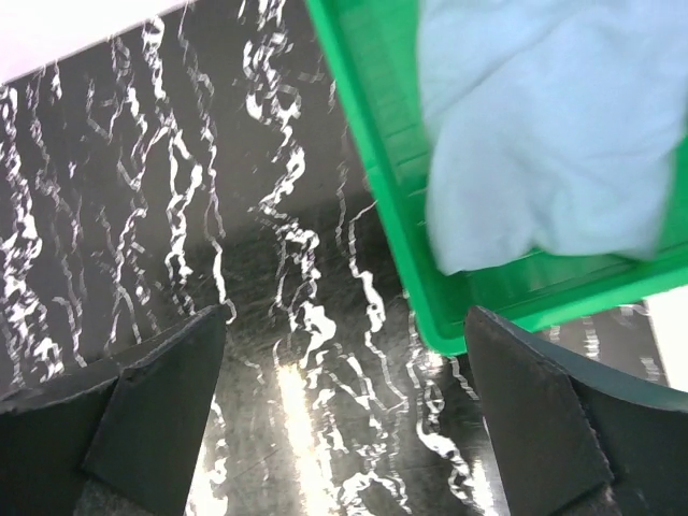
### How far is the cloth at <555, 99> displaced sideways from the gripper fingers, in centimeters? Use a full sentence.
I need to move sideways to line up with the cloth at <555, 99>, and the move is 14.9 cm to the right.

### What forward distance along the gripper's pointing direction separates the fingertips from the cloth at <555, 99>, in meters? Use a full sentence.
Looking down the gripper's axis, the fingertips are behind the cloth at <555, 99> by 0.197 m.

